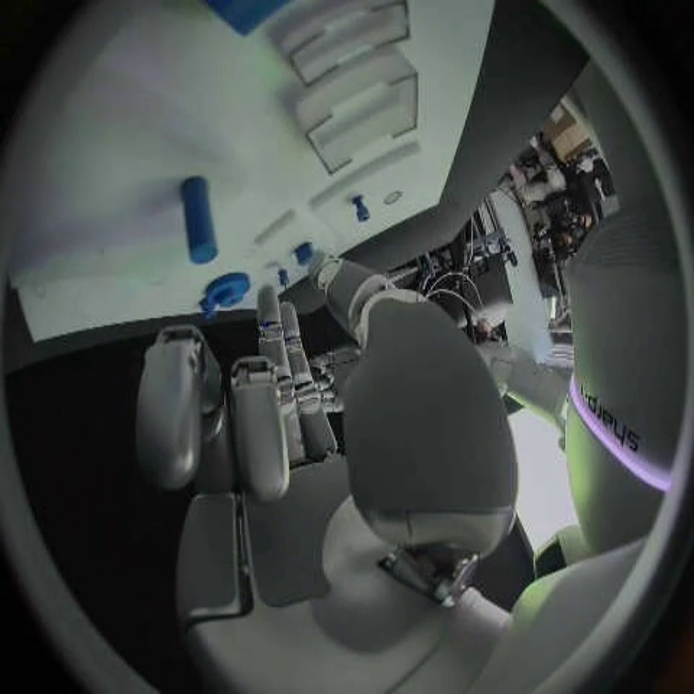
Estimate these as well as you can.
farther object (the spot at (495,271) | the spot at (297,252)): The spot at (495,271)
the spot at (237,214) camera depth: 136 mm
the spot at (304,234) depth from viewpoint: 212 mm
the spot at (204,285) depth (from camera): 204 mm
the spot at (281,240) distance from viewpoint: 202 mm
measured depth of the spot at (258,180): 114 mm
